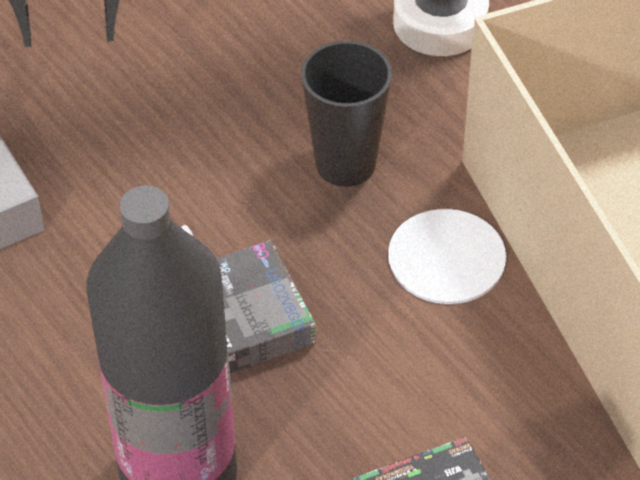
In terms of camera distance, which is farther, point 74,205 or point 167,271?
point 74,205

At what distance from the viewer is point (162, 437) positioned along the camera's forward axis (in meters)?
1.232

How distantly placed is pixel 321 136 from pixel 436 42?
185mm

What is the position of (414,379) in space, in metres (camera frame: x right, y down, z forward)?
(0.073, 0.108, 1.400)

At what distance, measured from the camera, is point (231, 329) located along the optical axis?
139.7cm

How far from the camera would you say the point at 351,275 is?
1464mm

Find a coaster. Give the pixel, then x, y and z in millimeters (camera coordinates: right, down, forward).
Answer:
(447, 256), at (104, 13, 1470)

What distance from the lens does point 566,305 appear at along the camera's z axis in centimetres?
139.7

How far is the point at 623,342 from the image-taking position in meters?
1.305

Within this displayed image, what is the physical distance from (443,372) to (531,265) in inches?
4.69

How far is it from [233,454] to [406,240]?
0.867 feet

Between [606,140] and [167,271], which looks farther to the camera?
[606,140]

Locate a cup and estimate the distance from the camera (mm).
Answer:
[348, 124], 1450 mm

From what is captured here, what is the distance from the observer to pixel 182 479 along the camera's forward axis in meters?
1.276

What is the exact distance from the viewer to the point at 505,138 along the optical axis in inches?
55.89

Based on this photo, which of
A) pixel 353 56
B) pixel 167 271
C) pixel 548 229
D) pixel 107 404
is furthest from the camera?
pixel 353 56

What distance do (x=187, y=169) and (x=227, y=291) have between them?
15.9 centimetres

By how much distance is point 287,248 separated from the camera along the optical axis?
1482 millimetres

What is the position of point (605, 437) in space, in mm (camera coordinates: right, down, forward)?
(216, 149, 1365)
